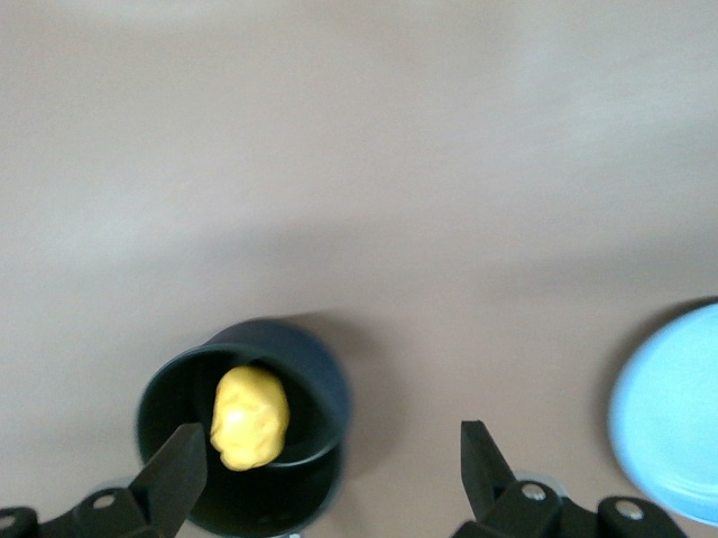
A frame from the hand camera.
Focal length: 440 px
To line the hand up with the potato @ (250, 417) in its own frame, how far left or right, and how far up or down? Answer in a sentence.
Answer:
Go 3.1 in left and 3.2 in down.
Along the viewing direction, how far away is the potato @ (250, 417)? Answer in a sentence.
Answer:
Its depth is about 14.0 in.
